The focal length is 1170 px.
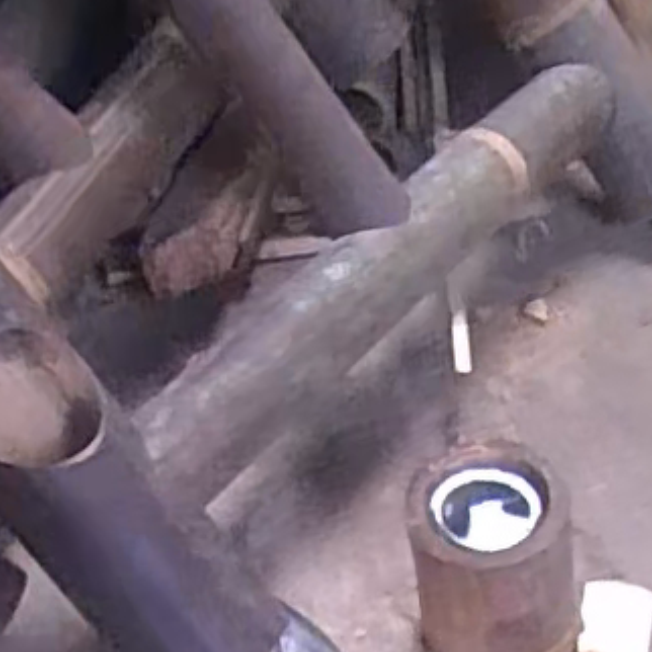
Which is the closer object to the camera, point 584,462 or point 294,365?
point 294,365

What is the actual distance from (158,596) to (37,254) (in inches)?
9.05

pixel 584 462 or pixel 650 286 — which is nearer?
pixel 584 462

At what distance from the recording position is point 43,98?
702 millimetres

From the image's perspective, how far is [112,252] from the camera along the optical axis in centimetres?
87.0

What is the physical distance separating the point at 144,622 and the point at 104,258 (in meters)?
0.334

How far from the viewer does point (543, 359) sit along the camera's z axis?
838 millimetres

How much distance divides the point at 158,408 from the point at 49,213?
0.147m

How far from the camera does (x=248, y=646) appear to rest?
0.617m

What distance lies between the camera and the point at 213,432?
0.642 m

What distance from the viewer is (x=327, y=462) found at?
778mm

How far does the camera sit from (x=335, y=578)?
2.325 ft

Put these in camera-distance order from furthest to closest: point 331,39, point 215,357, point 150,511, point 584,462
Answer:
point 331,39
point 584,462
point 215,357
point 150,511

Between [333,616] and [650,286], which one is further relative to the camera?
[650,286]

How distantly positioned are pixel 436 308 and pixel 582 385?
0.125 meters

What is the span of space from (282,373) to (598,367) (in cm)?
27.6

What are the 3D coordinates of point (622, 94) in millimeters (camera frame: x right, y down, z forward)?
(227, -177, 883)

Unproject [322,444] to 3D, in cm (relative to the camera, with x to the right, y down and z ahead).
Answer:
(-0.2, 8.0, 78.8)

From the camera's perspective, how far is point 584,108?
87.3cm

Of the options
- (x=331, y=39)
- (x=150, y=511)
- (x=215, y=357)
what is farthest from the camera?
(x=331, y=39)

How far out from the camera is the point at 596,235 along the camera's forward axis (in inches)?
36.05

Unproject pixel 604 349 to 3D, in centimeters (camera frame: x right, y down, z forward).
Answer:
(20.4, 1.7, 84.1)

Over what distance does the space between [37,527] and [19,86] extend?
259mm
